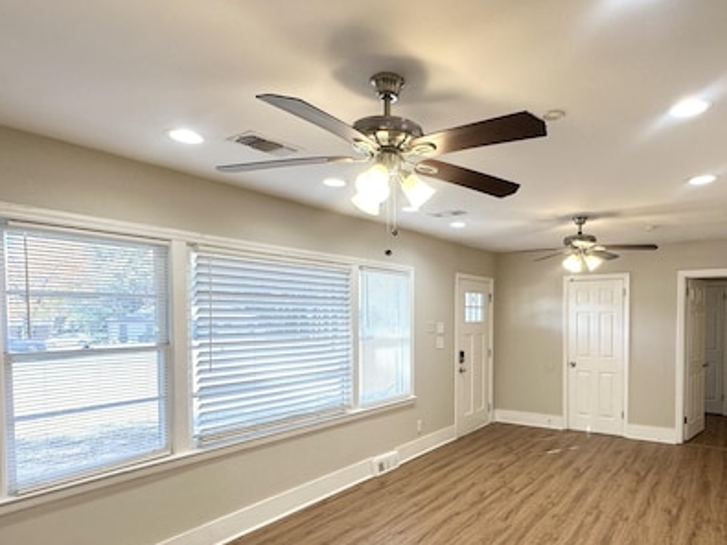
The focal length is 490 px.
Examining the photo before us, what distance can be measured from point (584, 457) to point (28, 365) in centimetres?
488

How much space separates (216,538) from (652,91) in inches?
145

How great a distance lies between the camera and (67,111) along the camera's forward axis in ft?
8.56

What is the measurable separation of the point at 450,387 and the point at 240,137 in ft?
13.5

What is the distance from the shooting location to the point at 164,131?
280cm

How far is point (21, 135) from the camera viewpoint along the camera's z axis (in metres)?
2.91

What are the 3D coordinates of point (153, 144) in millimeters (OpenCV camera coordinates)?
(-1090, -662, 3013)

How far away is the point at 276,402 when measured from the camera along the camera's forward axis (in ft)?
13.0

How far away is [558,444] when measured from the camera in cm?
546

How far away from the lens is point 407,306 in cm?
530

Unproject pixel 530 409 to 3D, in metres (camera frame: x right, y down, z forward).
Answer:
(2.39, 1.95, 6.48)

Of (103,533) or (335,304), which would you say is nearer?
(103,533)

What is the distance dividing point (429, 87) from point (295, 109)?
710mm

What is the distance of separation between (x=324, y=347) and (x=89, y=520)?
204 cm

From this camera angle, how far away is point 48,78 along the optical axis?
2.28m

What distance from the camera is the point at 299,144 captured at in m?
2.85

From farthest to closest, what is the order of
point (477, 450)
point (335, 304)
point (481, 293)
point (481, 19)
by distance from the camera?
point (481, 293) → point (477, 450) → point (335, 304) → point (481, 19)

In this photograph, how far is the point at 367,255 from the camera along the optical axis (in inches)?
190

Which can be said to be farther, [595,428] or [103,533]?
[595,428]

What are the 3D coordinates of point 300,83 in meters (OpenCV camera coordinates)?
(-0.22, -0.74, 2.16)

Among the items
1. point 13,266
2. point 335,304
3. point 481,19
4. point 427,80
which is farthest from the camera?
point 335,304

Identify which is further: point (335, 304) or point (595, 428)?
point (595, 428)

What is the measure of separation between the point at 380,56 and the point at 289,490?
3305 mm
